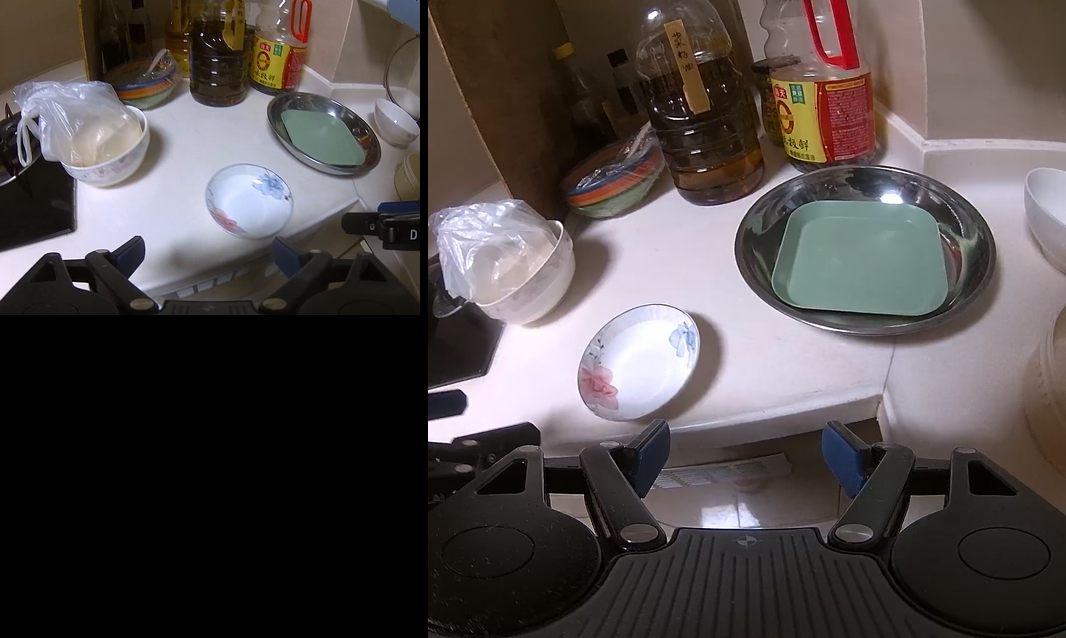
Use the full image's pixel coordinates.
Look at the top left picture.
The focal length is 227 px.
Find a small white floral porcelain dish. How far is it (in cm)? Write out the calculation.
Location: (248, 202)
Endpoints: (209, 180), (288, 222)
Size in pixels = √((288 - 209)² + (222 - 180)²) = 89 px
Physical size ≈ 10.6 cm
Depth = focal length × physical size / size in pixels = 227 × 10.6 / 89 = 27.0 cm
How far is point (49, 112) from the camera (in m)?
0.192
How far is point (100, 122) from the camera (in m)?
0.233
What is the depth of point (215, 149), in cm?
34.0
